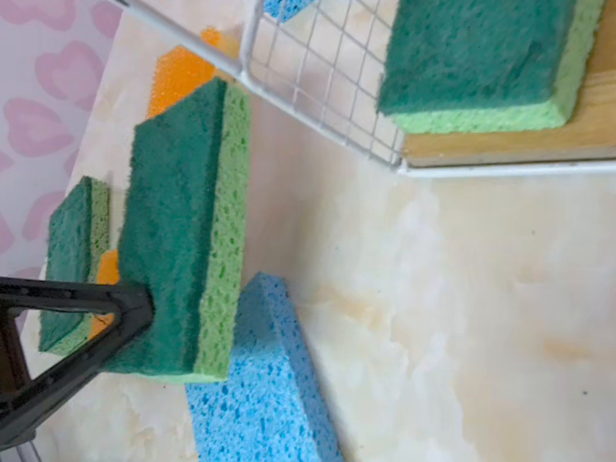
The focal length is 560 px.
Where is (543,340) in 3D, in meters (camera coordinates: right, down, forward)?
(0.075, 0.033, 0.166)

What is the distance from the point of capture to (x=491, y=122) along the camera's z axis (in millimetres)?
178

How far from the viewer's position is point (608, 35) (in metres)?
0.162

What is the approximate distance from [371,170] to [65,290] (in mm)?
137

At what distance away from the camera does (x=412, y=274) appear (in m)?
0.213

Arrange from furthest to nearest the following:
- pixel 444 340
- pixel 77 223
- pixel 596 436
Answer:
pixel 77 223 → pixel 444 340 → pixel 596 436

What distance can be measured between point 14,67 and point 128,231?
1.344 ft

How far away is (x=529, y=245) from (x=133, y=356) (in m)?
0.167

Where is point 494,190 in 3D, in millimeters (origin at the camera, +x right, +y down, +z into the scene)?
(68, -13, 195)

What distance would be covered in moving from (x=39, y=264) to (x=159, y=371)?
18.79 inches

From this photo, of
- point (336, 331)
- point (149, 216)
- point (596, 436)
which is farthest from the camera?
point (149, 216)

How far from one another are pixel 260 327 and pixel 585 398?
14.7 centimetres

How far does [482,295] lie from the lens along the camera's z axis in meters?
0.186

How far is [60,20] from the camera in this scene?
0.612 m

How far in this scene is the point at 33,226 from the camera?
0.636 metres

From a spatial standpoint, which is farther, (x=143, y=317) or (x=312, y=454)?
(x=143, y=317)

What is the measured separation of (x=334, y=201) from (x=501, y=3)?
0.114m

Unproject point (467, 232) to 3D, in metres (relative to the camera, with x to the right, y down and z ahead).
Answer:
(0.059, 0.001, 0.199)

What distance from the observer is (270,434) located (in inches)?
9.16

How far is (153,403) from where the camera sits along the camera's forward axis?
1.119ft

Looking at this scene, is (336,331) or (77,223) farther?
(77,223)

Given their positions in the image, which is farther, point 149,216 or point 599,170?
point 149,216

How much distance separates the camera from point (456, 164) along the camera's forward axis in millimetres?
204
